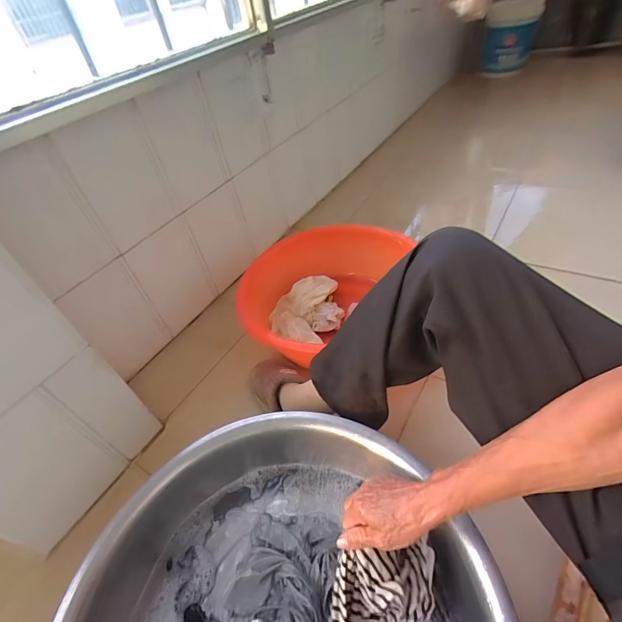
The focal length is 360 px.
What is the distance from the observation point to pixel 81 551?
69.1cm

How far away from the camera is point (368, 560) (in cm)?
46.3

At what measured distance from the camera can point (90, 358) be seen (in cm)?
66.5

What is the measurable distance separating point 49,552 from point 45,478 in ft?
0.507

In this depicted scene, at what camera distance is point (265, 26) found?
0.984m

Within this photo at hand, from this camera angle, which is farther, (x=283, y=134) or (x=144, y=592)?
(x=283, y=134)

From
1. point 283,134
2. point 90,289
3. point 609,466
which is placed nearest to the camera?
point 609,466

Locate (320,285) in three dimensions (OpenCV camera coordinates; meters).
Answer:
(0.026, -0.073, 1.054)

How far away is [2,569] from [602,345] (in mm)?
1019

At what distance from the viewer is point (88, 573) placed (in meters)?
0.504

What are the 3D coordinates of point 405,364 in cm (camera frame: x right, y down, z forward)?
(14.6, 8.3, 55.9)

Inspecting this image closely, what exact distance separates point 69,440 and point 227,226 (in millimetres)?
790

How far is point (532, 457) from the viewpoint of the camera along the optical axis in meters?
0.369

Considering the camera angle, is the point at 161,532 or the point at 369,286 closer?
the point at 161,532

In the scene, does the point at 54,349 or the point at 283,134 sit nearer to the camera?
the point at 54,349

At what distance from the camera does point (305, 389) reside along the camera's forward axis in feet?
2.401

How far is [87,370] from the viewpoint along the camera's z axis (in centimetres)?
66.4

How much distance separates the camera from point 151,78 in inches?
29.70

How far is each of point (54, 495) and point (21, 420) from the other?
179mm

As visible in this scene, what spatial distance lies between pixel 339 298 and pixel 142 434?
66.1 centimetres

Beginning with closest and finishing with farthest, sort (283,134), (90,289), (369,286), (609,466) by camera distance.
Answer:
1. (609,466)
2. (90,289)
3. (369,286)
4. (283,134)

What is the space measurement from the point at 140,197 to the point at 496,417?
37.29 inches

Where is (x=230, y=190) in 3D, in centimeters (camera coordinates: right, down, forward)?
(-25.4, -37.7, 113.8)
